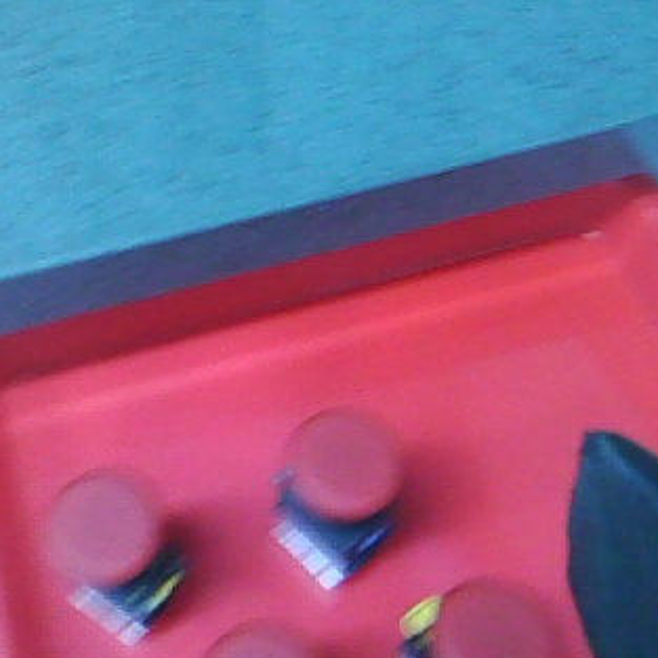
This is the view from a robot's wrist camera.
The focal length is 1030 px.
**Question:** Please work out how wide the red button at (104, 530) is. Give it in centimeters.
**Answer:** 3.6 cm

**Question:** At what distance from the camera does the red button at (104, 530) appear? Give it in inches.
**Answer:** 13.0 in

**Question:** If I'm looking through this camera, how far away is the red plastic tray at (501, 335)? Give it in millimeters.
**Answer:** 449 mm

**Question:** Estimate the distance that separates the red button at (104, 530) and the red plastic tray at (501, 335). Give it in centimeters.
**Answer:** 20.5 cm

